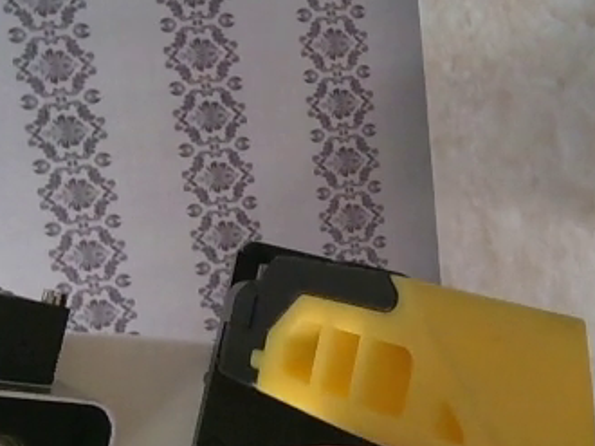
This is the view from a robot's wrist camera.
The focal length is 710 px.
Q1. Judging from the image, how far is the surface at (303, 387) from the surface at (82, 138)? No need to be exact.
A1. 624 mm.

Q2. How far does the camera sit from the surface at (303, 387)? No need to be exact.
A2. 122 mm.

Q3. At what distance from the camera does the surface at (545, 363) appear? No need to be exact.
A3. 97 mm.

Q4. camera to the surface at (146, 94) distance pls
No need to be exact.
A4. 708 mm.

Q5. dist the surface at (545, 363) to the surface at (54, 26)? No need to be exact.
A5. 673 mm.

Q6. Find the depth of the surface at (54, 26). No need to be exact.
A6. 686 mm.

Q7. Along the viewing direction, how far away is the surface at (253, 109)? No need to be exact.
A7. 728 mm.

